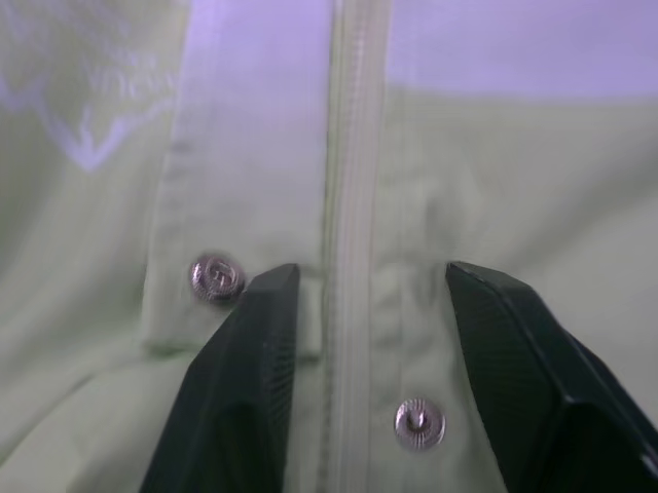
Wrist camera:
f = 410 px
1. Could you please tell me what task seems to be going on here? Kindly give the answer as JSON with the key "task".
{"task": "handling a garment near its zipper and snap buttons, possibly to fasten the snaps"}
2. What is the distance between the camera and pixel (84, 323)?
Around 9.2 centimeters
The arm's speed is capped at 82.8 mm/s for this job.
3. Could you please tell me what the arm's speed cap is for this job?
The arm's speed is capped at 82.8 mm/s.
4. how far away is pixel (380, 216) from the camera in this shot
Around 10.4 centimeters
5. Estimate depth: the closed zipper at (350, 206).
Around 10.5 centimeters
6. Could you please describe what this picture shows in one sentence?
Two dark gripper fingers reach over a pale green garment with a vertical zipper, two metal snap parts and a purplish tint across the top.
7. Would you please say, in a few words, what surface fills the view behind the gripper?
Pale green garment fabric
